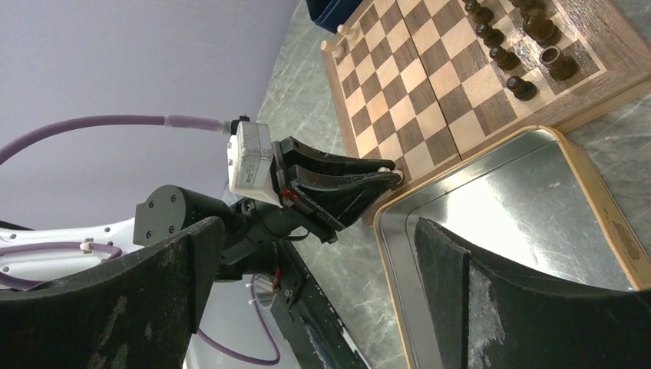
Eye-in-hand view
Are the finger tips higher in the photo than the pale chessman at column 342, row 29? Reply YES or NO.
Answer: NO
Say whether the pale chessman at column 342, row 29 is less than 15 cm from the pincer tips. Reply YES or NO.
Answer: NO
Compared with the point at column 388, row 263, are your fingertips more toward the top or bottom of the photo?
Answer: top
